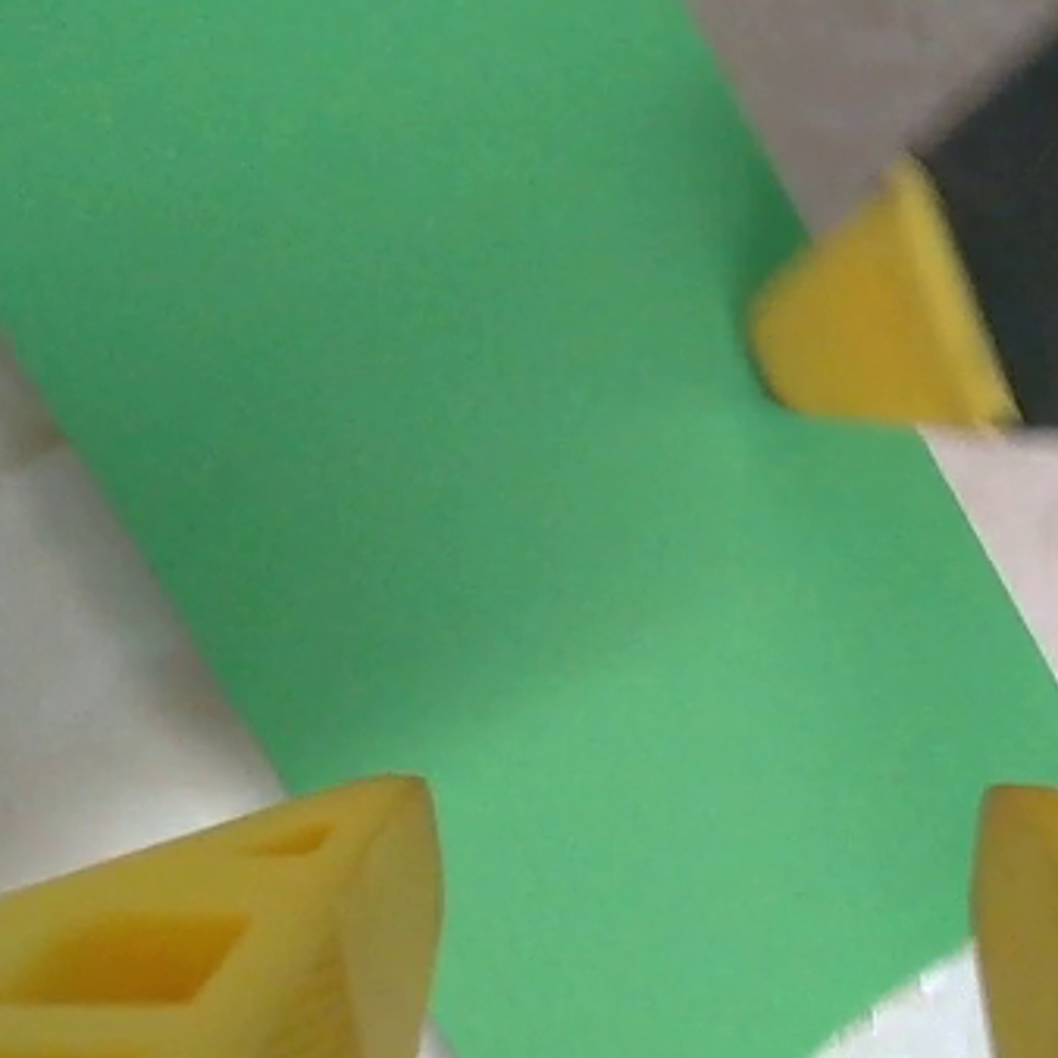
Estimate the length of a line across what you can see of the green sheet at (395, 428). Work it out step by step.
Physical size ≈ 10.4 cm
Opposite edges: (162, 572), (777, 193)
Size in pixels = √((777 - 162)² + (572 - 193)²) = 722 px
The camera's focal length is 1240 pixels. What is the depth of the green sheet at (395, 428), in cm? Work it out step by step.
Distance from the camera = focal length · physical size / size in pixels = 1240 · 10.4 / 722 = 17.9 cm
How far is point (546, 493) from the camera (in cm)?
17.6
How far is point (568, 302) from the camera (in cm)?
17.9
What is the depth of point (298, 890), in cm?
7.3
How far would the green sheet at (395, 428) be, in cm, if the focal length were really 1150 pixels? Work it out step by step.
Distance from the camera = focal length · physical size / size in pixels = 1150 · 10.4 / 722 = 16.6 cm
